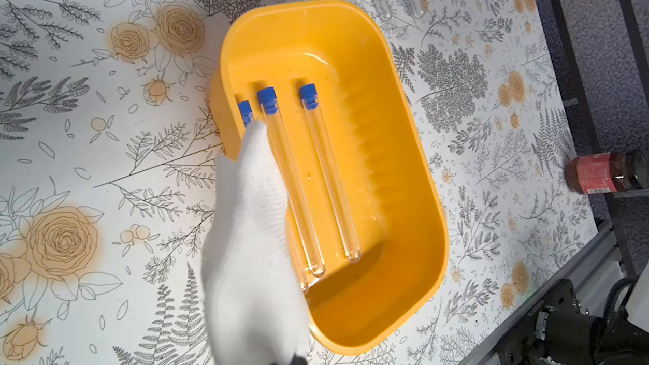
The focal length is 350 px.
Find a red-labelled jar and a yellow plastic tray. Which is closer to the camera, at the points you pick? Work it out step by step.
Red-labelled jar: pixel (601, 173), depth ≈ 52.5 cm
Yellow plastic tray: pixel (290, 45), depth ≈ 31.7 cm
Comparison: 31.7 < 52.5
Closer to the camera: yellow plastic tray
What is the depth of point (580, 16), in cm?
60.6
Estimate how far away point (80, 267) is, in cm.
22.8
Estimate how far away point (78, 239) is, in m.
0.229
